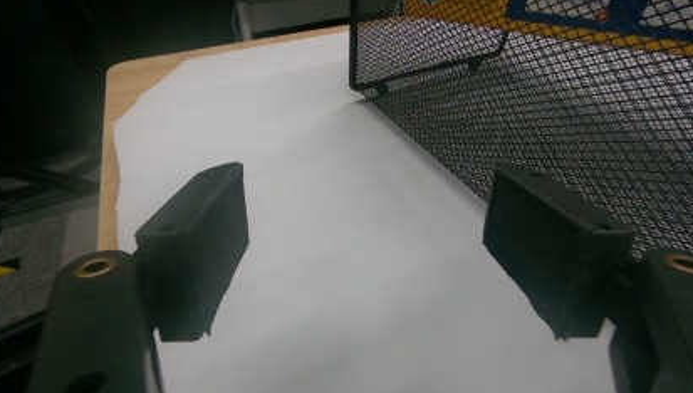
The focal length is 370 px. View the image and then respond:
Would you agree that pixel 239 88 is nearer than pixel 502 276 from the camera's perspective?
No

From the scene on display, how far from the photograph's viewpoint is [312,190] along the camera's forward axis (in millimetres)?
232

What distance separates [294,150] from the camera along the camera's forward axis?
26.4 cm

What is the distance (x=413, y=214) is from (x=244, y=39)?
5.350 feet

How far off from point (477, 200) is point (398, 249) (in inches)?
2.53

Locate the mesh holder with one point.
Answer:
(566,113)

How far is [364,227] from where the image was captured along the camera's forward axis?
8.26 inches

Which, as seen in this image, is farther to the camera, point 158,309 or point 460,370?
point 460,370

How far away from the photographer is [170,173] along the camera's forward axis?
0.802 ft

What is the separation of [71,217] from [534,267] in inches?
50.82

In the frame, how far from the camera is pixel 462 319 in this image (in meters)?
0.168

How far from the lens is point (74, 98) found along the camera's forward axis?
3.841 ft

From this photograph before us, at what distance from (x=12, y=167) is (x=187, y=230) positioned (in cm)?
123.2

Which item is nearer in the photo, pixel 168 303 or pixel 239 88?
pixel 168 303

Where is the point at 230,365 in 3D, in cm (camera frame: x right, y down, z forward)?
(-4.9, 7.1, 15.3)

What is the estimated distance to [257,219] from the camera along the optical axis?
0.703 ft

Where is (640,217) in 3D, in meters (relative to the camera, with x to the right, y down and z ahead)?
(0.172, 0.012, 0.212)

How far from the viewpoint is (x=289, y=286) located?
181 mm
